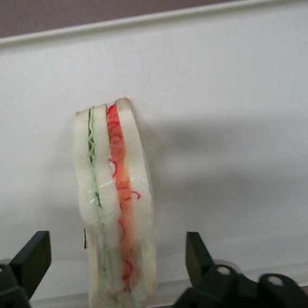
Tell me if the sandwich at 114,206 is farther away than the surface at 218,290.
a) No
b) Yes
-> b) Yes
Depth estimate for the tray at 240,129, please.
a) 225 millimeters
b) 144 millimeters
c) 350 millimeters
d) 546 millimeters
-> a) 225 millimeters
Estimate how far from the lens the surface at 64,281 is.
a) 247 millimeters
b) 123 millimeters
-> a) 247 millimeters
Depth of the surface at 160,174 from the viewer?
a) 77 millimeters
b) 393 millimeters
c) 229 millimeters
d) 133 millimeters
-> c) 229 millimeters
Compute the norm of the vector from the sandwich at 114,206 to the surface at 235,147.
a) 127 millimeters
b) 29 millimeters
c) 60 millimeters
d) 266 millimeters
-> a) 127 millimeters
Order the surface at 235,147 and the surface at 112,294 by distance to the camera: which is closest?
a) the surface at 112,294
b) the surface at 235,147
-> a) the surface at 112,294
